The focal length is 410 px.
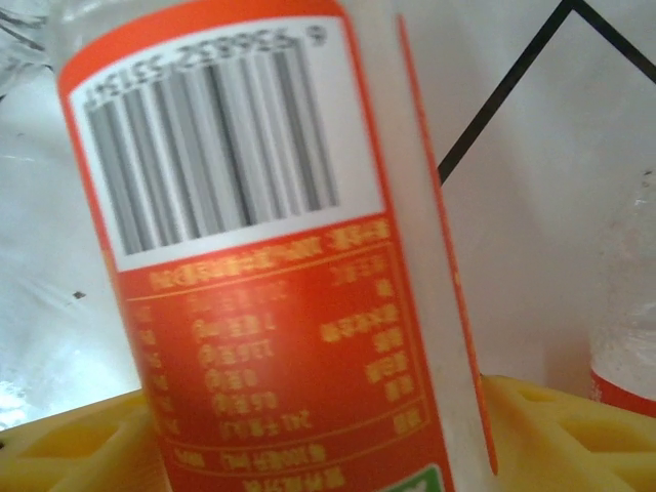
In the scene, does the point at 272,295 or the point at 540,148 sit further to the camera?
the point at 540,148

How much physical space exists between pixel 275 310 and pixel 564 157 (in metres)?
0.102

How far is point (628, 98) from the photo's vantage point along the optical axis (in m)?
0.114

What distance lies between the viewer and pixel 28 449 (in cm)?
6.2

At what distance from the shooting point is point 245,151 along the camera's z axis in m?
0.046

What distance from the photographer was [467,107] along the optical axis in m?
0.109

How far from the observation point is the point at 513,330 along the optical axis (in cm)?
11.3

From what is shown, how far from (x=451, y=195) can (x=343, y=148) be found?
0.224 ft

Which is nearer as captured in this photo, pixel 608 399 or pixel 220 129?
pixel 220 129

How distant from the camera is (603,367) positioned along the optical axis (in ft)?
0.381

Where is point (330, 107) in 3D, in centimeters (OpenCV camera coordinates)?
(0.0, -1.7, 4.9)

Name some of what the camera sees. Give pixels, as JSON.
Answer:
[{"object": "orange-label bottle", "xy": [257, 267]}]

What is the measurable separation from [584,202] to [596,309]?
1.21 inches

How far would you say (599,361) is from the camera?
116 mm

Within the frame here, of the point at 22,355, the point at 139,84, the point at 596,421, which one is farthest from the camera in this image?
the point at 22,355

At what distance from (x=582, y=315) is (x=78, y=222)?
5.44 inches

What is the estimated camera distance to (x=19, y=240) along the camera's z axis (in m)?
0.099

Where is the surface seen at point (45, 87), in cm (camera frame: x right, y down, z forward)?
(-6.9, -4.0, 9.8)
